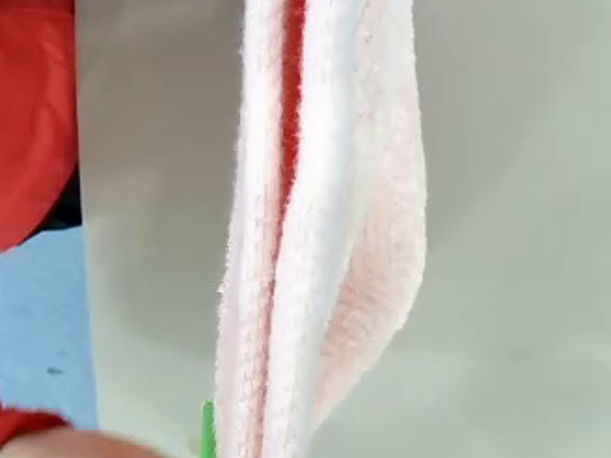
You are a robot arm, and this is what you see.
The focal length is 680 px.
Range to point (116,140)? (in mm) 550 mm
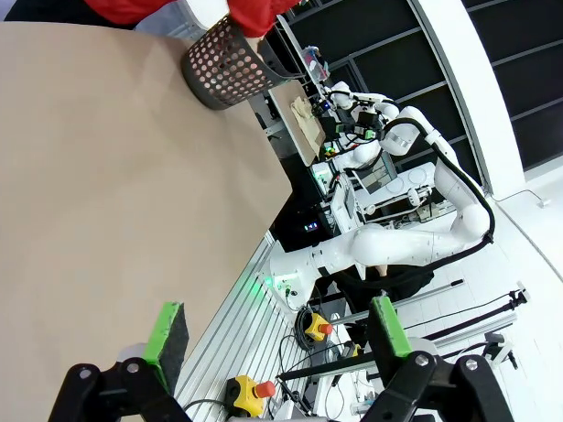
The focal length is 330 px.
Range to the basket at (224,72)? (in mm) 751 mm
